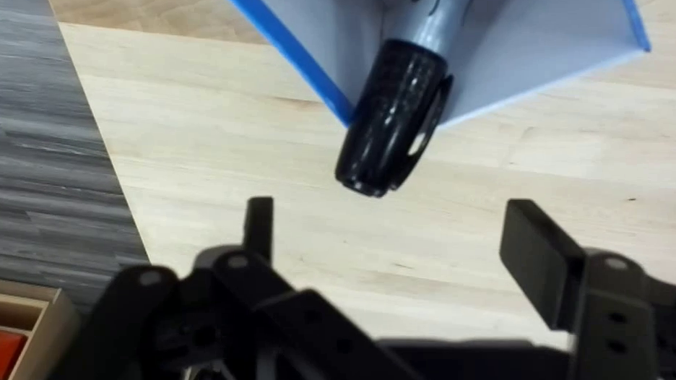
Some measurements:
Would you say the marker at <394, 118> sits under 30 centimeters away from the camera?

yes

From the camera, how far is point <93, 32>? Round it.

33 centimeters

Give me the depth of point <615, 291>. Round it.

12 centimeters

